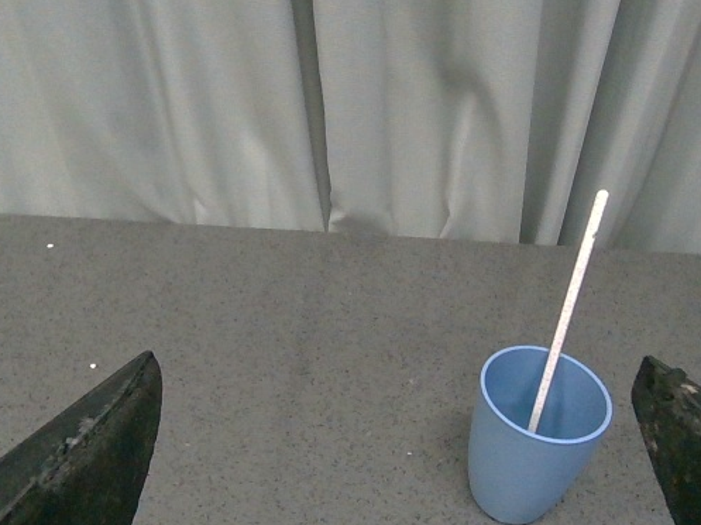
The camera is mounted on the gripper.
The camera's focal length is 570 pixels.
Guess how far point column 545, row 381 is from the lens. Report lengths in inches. 13.8 inches
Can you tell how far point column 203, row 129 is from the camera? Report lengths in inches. 23.9 inches
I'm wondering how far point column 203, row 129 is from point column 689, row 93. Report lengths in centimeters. 53.7 centimeters
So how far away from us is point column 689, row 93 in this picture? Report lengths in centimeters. 63.1 centimeters
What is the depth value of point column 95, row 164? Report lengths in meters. 0.633 meters
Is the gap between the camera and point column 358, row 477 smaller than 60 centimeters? Yes
